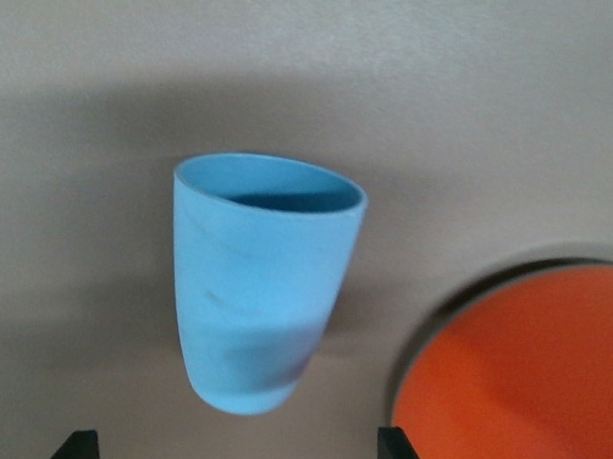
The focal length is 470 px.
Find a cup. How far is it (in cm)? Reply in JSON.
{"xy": [260, 281], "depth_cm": 18.1}
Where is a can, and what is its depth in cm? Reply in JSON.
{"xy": [544, 379], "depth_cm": 17.6}
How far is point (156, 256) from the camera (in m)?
0.247
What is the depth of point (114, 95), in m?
0.217
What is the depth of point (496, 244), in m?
0.241
